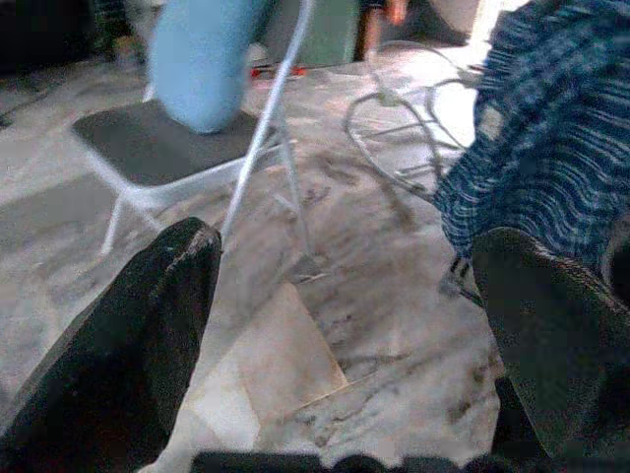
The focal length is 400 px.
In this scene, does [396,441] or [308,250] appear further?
[308,250]

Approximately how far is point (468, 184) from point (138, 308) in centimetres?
41.8

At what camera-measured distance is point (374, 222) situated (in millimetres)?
1263

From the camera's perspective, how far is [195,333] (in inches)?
3.41

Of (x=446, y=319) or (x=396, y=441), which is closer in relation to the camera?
(x=396, y=441)

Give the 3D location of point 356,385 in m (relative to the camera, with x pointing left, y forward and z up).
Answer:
(-0.092, 0.858, -0.330)

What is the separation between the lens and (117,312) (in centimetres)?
6.2

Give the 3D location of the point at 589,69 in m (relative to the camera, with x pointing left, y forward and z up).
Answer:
(-0.219, 0.318, 0.129)

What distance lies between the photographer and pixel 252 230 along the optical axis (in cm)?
120.6

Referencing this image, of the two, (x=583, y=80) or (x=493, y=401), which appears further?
(x=493, y=401)

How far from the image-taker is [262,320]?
96.7 cm

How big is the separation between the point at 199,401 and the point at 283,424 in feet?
0.590

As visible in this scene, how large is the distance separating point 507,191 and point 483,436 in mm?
605

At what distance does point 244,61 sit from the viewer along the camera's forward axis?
773mm

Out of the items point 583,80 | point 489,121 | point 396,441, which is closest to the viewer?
point 583,80

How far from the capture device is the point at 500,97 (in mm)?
404

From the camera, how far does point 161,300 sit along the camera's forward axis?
0.220 feet

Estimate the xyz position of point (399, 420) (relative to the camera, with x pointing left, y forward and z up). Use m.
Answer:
(-0.173, 0.810, -0.382)

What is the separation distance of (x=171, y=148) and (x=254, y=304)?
1.387 ft

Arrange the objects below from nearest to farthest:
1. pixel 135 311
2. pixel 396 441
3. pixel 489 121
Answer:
pixel 135 311 → pixel 489 121 → pixel 396 441

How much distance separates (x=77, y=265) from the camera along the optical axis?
3.508 feet

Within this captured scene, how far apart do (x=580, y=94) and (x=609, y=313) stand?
34.2 centimetres

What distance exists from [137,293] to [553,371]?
0.074 m
